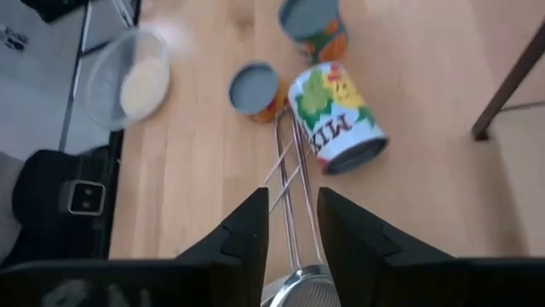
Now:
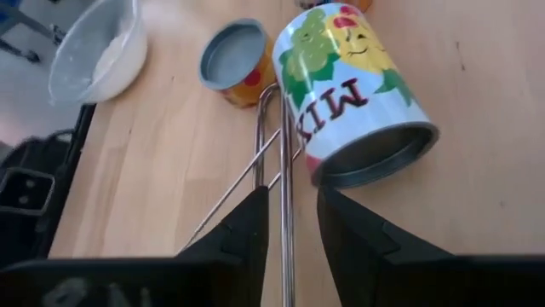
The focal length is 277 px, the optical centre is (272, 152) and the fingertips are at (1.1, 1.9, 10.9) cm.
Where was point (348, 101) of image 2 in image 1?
[341, 127]
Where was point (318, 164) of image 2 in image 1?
[326, 163]
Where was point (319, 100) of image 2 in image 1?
[325, 126]
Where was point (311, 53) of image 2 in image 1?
[316, 98]
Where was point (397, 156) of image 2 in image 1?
[367, 152]
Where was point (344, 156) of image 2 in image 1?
[340, 157]
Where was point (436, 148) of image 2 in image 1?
[389, 147]
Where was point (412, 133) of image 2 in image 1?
[375, 142]
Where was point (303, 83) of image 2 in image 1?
[313, 115]
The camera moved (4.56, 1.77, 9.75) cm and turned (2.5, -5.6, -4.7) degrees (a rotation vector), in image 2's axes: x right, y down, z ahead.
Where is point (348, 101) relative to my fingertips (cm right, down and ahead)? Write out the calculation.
Same point in image 1: (341, 127)
Lens distortion: small
Without the rotation = (341, 127) rotated by (-2.5, 5.6, 4.7) degrees = (372, 146)
Disparity in y = 146 - 101 = 45 px
Pixels from centre = 146 - 152 = -6 px
Depth = (focal length × move down - pixels from centre × move ahead) / disparity = (277 × 1.77 - (-6) × 9.75) / 45 = (490.29 - (-58.5)) / 45 = 548.79 / 45 = 12.2 cm
Right of the camera = (x - centre x) × depth / focal length = (348 - 272) × 12.2 / 277 = 3.3 cm
Down from the camera = (y - centre y) × depth / focal length = (101 - 152) × 12.2 / 277 = -2.2 cm
Offset = (right, down, depth) - fingertips = (3.3, -2.2, 12.2) - (1.1, 1.9, 10.9) = (2.2, -4.1, 1.3) cm
Between the fingers? no
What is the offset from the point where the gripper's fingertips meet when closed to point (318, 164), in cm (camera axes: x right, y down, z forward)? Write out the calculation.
Same point in image 1: (326, 163)
Lens distortion: small
Without the rotation = (326, 163) rotated by (-2.5, 5.6, 4.7) degrees = (353, 181)
Disparity in x = 353 - 318 = 35 px
Pixels from centre = 353 - 272 = 81 px
Depth = (focal length × move right - pixels from centre × move ahead) / disparity = (277 × 4.56 - 81 × 9.75) / 35 = (1263.12 - 789.75) / 35 = 473.37 / 35 = 13.5 cm
Right of the camera = (x - centre x) × depth / focal length = (318 - 272) × 13.5 / 277 = 2.2 cm
Down from the camera = (y - centre y) × depth / focal length = (164 - 152) × 13.5 / 277 = 0.6 cm
Offset = (right, down, depth) - fingertips = (2.2, 0.6, 13.5) - (1.1, 1.9, 10.9) = (1.1, -1.3, 2.6) cm
Between the fingers? no
